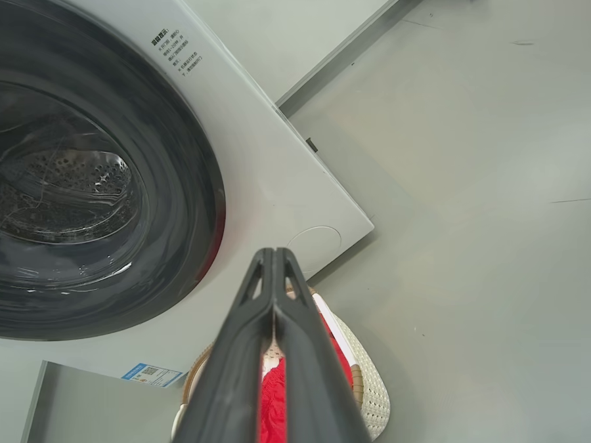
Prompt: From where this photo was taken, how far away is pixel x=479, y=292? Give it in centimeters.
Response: Somewhere near 44.9 cm.

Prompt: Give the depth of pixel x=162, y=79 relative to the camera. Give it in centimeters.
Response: Somewhere near 36.6 cm.

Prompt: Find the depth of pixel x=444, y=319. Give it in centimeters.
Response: Depth: 45.8 cm.

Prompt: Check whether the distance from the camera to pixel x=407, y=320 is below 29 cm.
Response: No

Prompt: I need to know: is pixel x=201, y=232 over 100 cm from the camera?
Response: No

